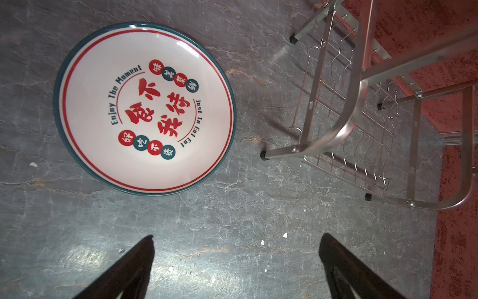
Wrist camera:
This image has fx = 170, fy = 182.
The Euclidean distance from the gripper fingertips to the top plate seen at (145, 105) is 19.3 cm.
